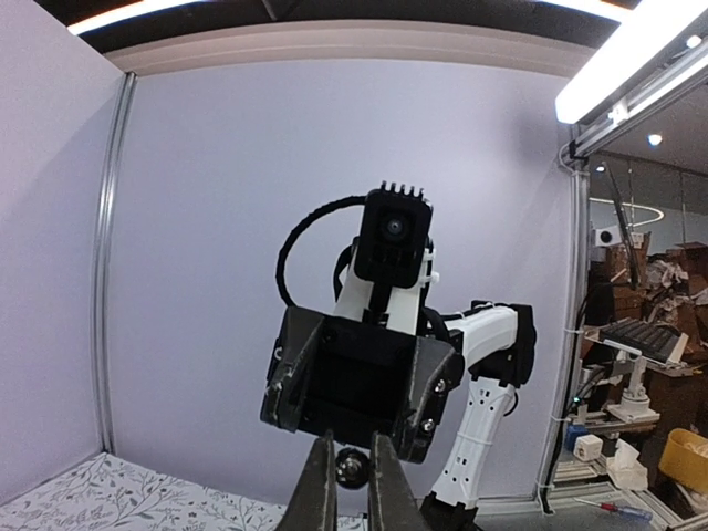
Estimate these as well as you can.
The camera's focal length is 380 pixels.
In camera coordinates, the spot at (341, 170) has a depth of 717mm.
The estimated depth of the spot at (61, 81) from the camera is 560mm.
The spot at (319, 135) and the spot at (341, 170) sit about 89mm from each other.
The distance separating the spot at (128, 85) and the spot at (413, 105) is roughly 693mm.
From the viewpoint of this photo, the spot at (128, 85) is 763mm away.
